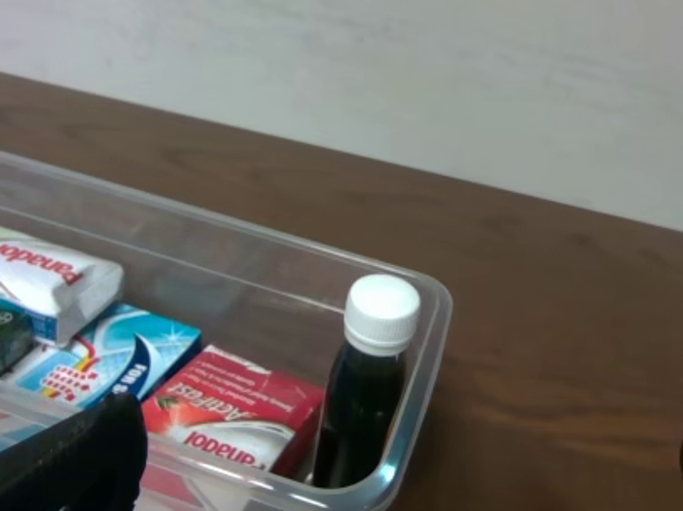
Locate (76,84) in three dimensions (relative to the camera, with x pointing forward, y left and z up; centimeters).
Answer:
(68.2, 31.0, 20.3)

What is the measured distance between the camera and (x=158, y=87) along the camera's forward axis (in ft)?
2.14

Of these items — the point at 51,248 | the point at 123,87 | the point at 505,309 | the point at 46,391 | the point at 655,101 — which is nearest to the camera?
the point at 46,391

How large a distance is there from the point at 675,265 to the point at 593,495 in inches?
12.34

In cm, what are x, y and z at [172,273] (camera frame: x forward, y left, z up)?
(31.8, 9.2, -1.0)

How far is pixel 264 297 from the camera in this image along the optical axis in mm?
301

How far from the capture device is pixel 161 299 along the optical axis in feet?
1.08

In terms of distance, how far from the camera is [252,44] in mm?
593

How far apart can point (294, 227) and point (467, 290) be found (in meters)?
0.16

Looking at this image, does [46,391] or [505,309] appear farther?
[505,309]

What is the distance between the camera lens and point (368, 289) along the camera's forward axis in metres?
0.22

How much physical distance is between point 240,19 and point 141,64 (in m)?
0.14

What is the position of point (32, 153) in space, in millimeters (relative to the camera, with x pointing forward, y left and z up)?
(533, 279, 94)

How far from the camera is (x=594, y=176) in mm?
561

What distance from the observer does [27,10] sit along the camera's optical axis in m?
0.65

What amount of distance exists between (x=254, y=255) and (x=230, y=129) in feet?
1.26

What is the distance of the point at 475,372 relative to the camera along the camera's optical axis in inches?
13.68

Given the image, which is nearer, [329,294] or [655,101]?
[329,294]

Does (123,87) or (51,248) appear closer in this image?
(51,248)

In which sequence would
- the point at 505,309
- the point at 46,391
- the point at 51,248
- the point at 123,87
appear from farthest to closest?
1. the point at 123,87
2. the point at 505,309
3. the point at 51,248
4. the point at 46,391

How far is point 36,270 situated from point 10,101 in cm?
42.9

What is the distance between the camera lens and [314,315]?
11.53 inches

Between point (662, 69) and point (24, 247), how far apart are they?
54.2 centimetres
